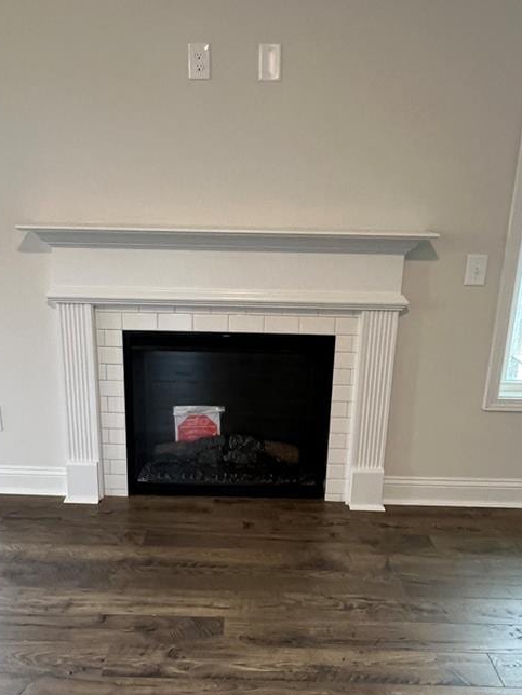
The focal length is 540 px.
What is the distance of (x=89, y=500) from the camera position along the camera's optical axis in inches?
95.1

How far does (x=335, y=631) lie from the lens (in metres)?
1.69

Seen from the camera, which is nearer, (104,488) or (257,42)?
(257,42)

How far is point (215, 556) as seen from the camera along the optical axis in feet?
6.73

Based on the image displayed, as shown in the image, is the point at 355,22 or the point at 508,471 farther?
the point at 508,471

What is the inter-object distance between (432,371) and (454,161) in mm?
863

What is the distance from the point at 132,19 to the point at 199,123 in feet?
1.43

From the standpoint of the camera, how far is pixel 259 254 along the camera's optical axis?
2208 millimetres

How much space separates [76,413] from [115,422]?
17cm

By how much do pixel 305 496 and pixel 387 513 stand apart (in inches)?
14.6

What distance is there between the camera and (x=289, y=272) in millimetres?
2234

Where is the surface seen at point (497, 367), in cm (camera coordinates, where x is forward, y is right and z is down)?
(237, 102, 9)

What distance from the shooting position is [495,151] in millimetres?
2169

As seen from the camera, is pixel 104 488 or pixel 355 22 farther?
pixel 104 488

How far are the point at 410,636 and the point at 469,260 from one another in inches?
56.8

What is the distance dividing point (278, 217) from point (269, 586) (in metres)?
1.41

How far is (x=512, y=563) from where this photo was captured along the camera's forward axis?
2.10m

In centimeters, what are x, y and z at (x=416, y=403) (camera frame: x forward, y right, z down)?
(241, 69, 25)

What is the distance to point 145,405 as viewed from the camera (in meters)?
2.47

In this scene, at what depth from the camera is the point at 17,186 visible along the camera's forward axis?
2185 mm

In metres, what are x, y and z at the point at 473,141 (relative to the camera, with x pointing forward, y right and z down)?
(2.16, 0.83, -0.80)
